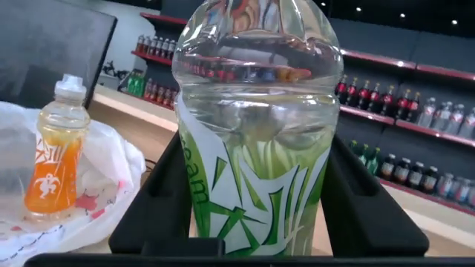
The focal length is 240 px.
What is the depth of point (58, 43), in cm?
59.0
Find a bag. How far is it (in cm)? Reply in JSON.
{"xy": [111, 193], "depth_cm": 45.6}
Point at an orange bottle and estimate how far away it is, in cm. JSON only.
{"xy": [52, 159], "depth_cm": 35.8}
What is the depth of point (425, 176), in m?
1.474
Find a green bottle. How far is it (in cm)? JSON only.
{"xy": [256, 148], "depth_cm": 8.2}
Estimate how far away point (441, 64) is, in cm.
165.3
